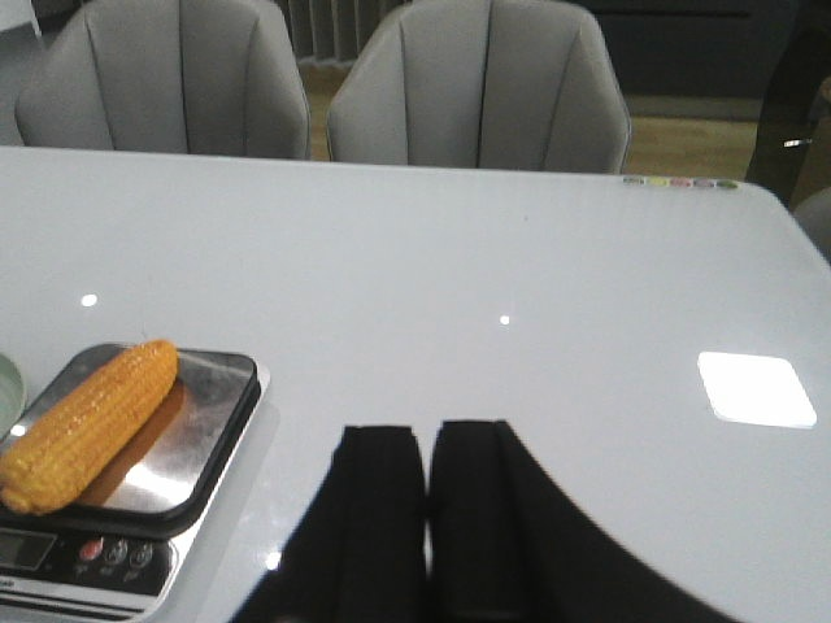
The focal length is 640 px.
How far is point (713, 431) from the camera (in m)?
0.456
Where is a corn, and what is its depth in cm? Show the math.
Pixel: (70, 444)
Endpoints: (64, 399), (117, 452)
Size in the image = √((117 − 64)² + (452 − 399)²) = 75 px
Real size ≈ 4.4 cm
Distance = focal length × real size / size in the image = 640 × 4.4 / 75 = 37.5 cm
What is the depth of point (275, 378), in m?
0.502
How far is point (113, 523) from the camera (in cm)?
36.7
